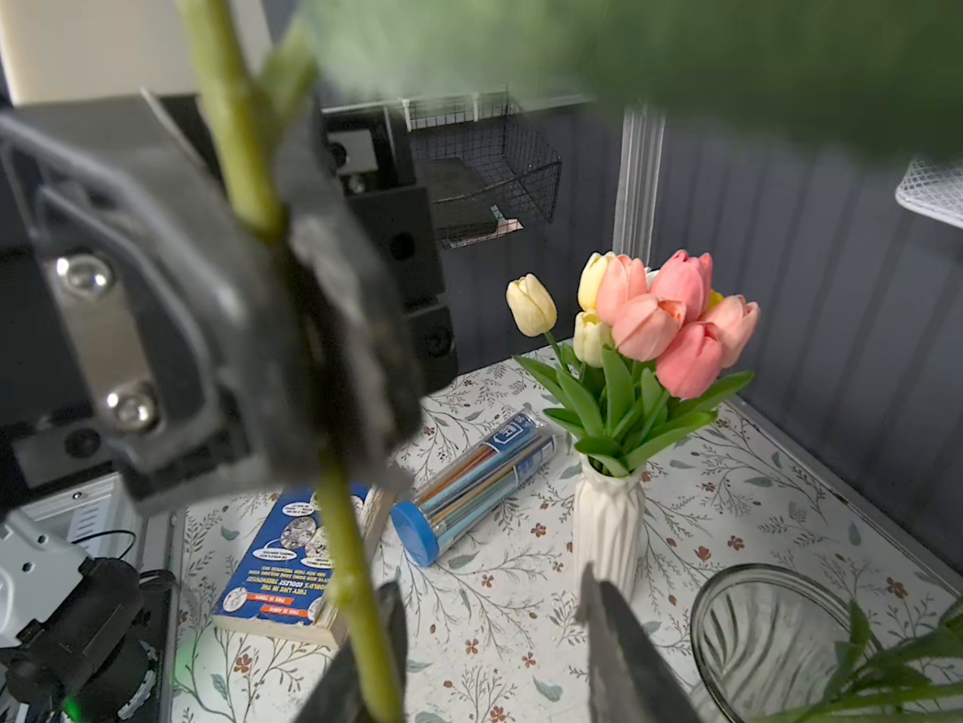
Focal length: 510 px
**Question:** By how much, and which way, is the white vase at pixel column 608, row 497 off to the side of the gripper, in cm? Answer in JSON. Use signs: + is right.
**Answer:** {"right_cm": 8.3}

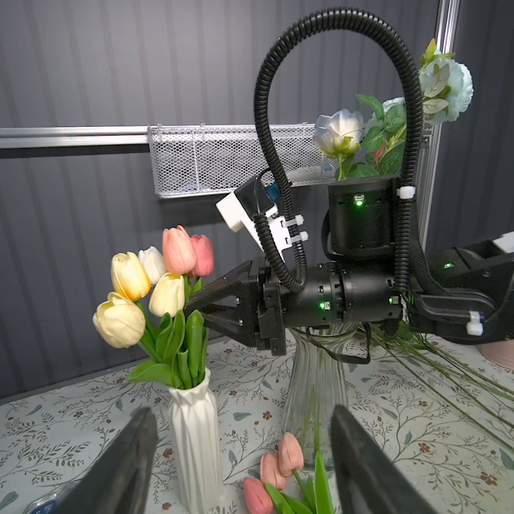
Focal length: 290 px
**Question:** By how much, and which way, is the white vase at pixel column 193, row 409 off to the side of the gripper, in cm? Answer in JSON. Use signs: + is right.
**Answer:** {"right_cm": -5.4}

